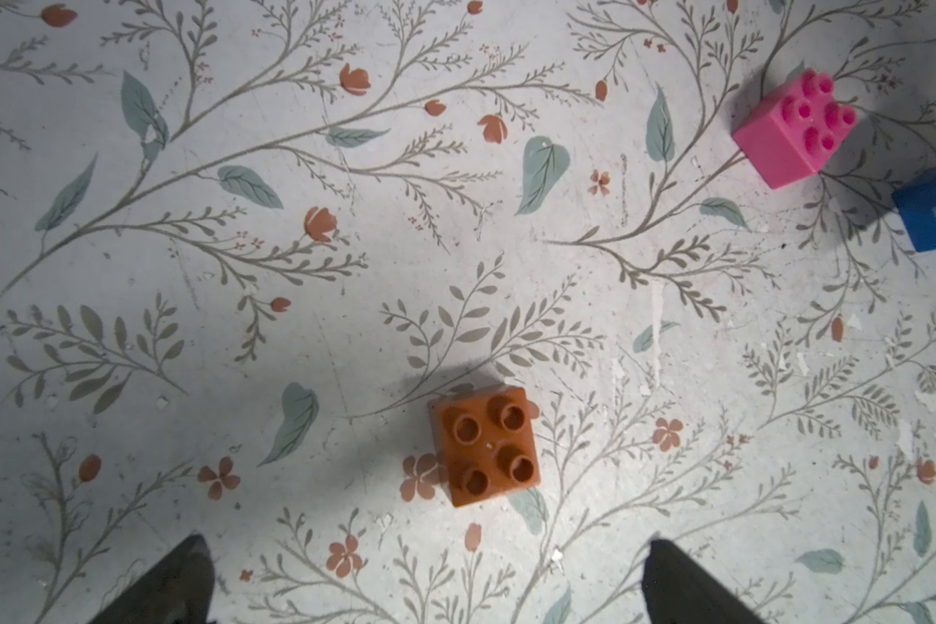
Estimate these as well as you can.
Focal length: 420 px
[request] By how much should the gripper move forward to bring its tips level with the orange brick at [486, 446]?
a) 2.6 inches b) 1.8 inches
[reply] b)
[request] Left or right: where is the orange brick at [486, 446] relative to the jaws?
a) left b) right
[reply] b)
